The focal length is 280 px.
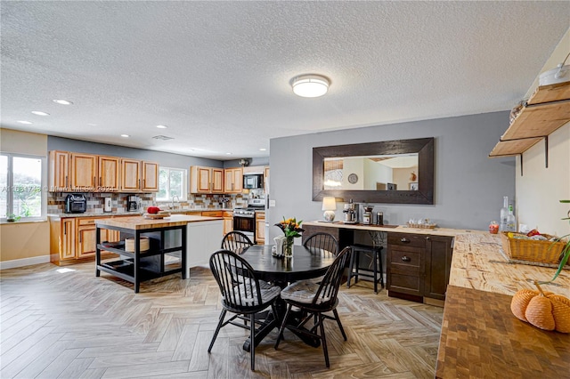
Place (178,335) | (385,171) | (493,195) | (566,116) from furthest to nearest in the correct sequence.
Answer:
(385,171)
(493,195)
(178,335)
(566,116)

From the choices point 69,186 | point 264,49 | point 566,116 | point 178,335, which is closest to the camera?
point 566,116

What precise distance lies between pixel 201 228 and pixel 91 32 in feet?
10.7

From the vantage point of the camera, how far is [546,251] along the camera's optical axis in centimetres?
163

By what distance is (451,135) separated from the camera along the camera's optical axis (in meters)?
3.69

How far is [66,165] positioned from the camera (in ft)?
16.8

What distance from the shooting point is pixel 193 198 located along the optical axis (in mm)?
7836

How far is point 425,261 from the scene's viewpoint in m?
3.38

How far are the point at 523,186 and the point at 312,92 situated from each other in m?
2.31

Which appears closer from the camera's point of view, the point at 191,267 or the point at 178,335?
the point at 178,335

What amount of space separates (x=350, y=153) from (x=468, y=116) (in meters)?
1.59

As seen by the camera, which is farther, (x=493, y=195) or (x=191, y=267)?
(x=191, y=267)

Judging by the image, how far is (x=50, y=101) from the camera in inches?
128

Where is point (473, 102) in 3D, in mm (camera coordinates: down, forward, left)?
(-963, 3148, -2088)

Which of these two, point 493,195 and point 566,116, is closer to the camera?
point 566,116

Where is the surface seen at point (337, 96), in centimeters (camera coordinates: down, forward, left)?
(-99, 302, -56)

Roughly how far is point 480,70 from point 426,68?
468mm

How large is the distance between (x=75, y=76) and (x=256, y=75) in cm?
164

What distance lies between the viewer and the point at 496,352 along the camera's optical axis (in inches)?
31.6

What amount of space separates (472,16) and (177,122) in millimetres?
3664

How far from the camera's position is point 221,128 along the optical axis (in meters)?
4.54

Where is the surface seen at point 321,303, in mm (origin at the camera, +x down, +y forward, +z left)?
(897, 2227, -283)

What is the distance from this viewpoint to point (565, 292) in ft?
4.05
